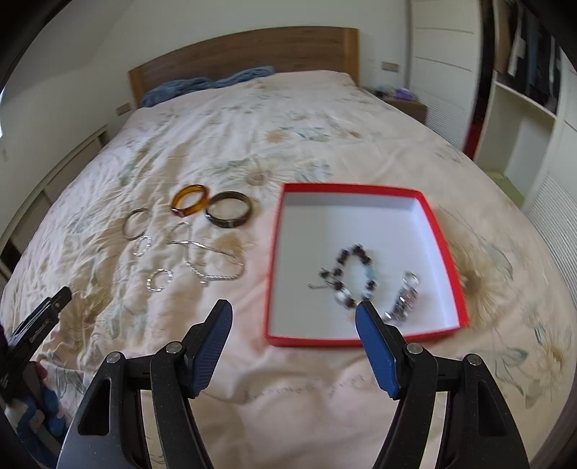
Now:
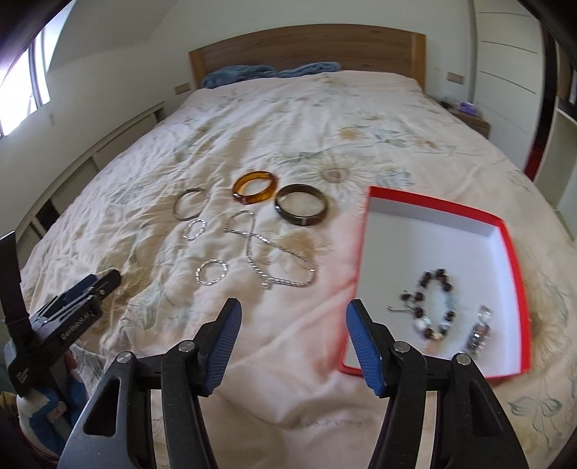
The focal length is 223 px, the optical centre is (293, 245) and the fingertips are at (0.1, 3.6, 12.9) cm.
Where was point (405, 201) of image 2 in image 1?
[319, 191]
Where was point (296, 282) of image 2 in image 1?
[228, 276]
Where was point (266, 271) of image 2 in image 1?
[203, 271]
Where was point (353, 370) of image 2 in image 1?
[278, 341]
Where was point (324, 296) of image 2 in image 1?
[252, 284]
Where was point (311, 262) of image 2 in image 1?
[239, 257]
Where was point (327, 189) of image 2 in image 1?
[252, 192]
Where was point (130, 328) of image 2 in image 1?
[100, 341]
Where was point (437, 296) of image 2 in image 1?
[357, 269]
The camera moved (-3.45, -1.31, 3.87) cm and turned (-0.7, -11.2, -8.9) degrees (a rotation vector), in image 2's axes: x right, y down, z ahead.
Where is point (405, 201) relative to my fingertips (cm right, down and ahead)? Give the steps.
In image 1: (319, 191)
Lens distortion: too large to triangulate
Estimated depth ≈ 24.7 cm
Right of the camera ≈ 13.8 cm
Down from the camera ≈ -5.4 cm
Offset = (right, down, depth) - fingertips = (13.8, -5.4, 24.7) - (0.1, 3.6, 12.9) = (13.7, -9.0, 11.8) cm
Would the fingertips close on that exact spot? no
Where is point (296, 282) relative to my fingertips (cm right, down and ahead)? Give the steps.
In image 1: (228, 276)
Lens distortion: too large to triangulate
Estimated depth ≈ 23.2 cm
Right of the camera = (x - centre x) × depth / focal length = (296 - 293) × 23.2 / 223 = 0.3 cm
Down from the camera = (y - centre y) × depth / focal length = (282 - 245) × 23.2 / 223 = 3.8 cm
Offset = (right, down, depth) - fingertips = (0.3, 3.8, 23.2) - (0.1, 3.6, 12.9) = (0.2, 0.2, 10.3) cm
Would the fingertips close on that exact spot? no
